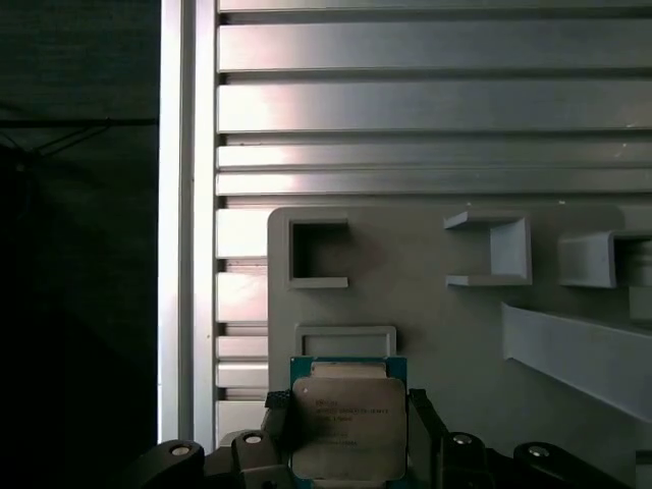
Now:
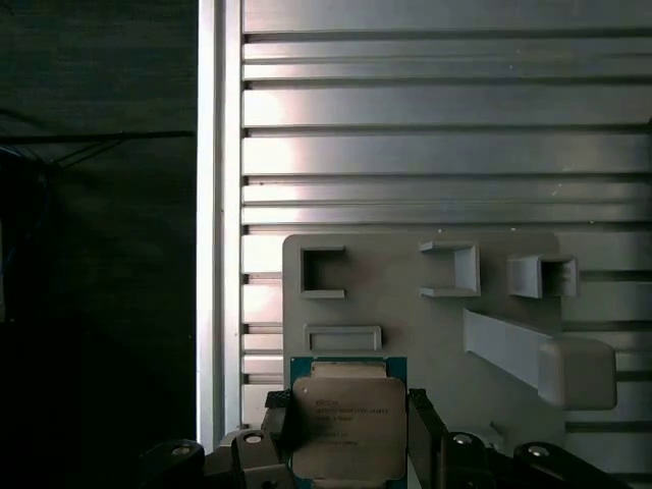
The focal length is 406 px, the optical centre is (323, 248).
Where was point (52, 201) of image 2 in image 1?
[34, 193]
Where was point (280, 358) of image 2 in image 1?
[264, 366]
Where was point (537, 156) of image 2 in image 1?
[594, 108]
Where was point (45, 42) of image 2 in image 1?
[26, 24]
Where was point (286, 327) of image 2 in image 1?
[272, 327]
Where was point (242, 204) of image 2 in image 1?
[217, 169]
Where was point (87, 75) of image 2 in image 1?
[71, 60]
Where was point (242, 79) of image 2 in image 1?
[218, 12]
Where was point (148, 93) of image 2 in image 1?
[136, 78]
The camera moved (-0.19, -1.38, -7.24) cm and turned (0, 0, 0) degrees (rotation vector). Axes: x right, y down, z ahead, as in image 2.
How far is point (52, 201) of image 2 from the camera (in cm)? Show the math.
In image 1: (34, 193)
Lens distortion: small
Without the rotation = (34, 193) rotated by (0, 0, 0) degrees = (34, 193)
Disparity in x = 34 - 52 = -18 px
Pixels from centre = 34 - 323 = -289 px
Depth = (focal length × move right - pixels from centre × move ahead) / disparity = (406 × (-0.19) - (-289) × (-7.24)) / (-18) = (-77.14 - 2092.36) / (-18) = -2169.5 / (-18) = 120.5 cm
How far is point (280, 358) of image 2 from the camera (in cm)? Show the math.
In image 1: (264, 366)
Lens distortion: small
Without the rotation = (264, 366) rotated by (0, 0, 0) degrees = (264, 366)
Disparity in x = 264 - 280 = -16 px
Pixels from centre = 264 - 323 = -59 px
Depth = (focal length × move right - pixels from centre × move ahead) / disparity = (406 × (-0.19) - (-59) × (-7.24)) / (-16) = (-77.14 - 427.16) / (-16) = -504.3 / (-16) = 31.5 cm
